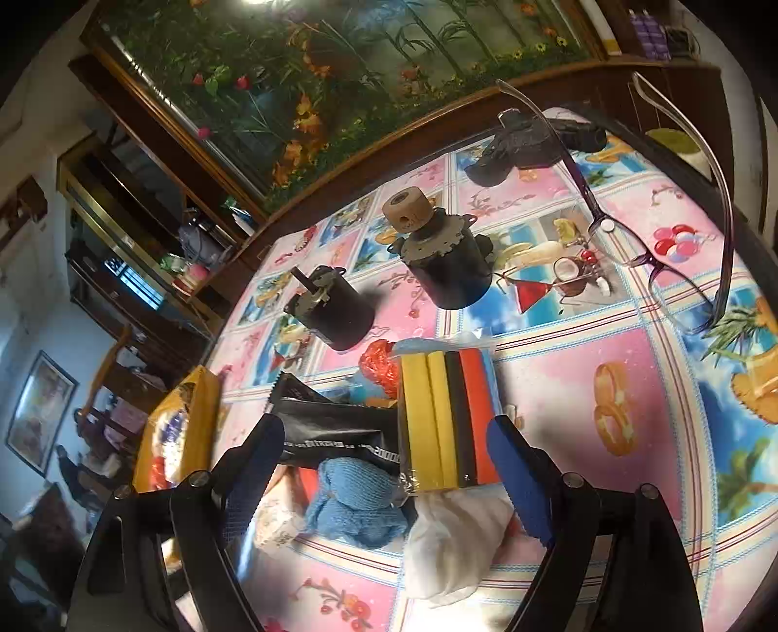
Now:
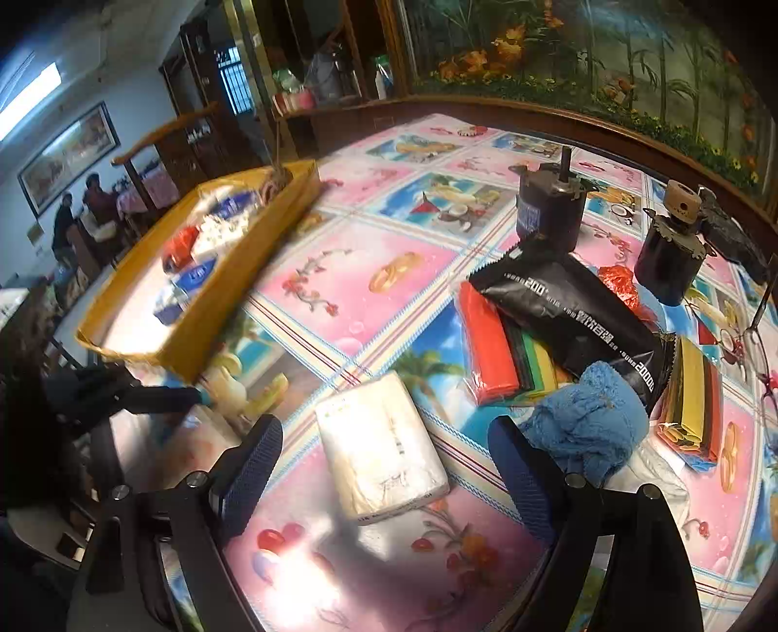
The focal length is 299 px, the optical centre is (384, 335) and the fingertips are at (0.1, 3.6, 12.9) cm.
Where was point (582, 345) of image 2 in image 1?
[331, 456]
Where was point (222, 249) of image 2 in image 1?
[179, 468]
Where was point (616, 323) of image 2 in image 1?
[339, 430]
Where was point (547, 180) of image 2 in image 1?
[308, 302]
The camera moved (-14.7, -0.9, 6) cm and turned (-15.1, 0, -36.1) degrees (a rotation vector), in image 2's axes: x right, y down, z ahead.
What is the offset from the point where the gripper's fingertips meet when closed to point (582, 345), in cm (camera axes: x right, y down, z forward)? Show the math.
Match in image 1: (331, 456)
Lens distortion: too large to triangulate
Depth by eye ≈ 12.9 cm
Right of the camera ≈ 10.2 cm
Down from the camera ≈ 0.5 cm
Offset = (right, down, depth) - fingertips = (10.2, 0.5, 12.9) - (0.1, 3.6, 12.9) = (10.1, -3.1, 0.0) cm
Between the fingers? no
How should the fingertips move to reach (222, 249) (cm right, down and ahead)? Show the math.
Match in image 1: (179, 468)
Lens distortion: too large to triangulate
Depth by eye ≈ 28.3 cm
Right of the camera ≈ -17.6 cm
Down from the camera ≈ -9.5 cm
Offset = (right, down, depth) - fingertips = (-17.6, -9.5, 28.3) - (0.1, 3.6, 12.9) = (-17.7, -13.1, 15.4) cm
Between the fingers? no
